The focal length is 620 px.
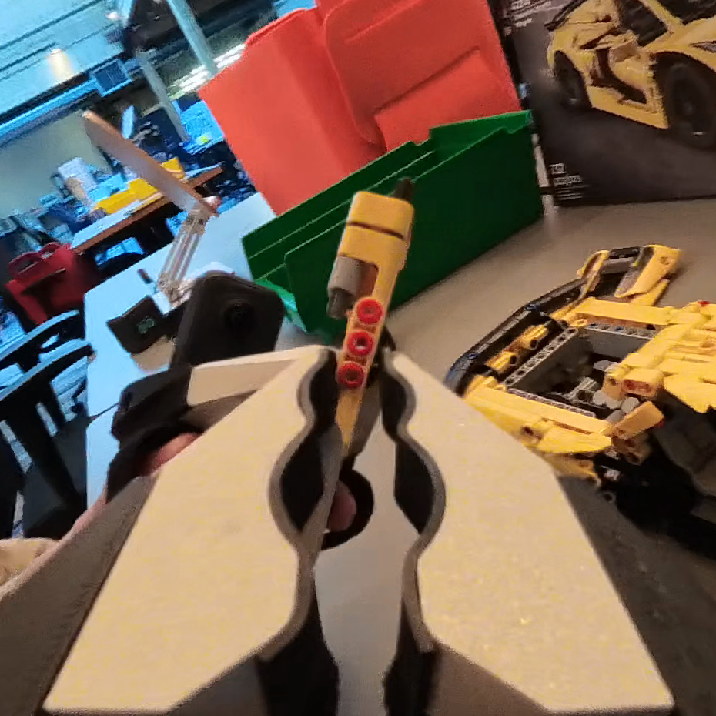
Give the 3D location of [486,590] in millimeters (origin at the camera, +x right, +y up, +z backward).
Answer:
(16, -29, -74)

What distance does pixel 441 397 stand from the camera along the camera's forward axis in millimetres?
114

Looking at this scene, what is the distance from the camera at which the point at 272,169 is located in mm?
1021

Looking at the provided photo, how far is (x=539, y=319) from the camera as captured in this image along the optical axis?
357 millimetres

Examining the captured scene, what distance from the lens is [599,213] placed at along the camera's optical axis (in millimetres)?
604

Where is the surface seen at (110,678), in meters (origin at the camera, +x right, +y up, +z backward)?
(-0.027, -0.035, -0.064)

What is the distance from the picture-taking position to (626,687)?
62mm

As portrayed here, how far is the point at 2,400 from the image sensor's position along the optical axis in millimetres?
1023

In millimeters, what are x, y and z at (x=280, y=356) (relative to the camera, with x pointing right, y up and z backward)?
(-22, -1, -171)

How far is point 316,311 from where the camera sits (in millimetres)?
594

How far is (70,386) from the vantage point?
3301mm

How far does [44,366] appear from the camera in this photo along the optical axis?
3.450 feet
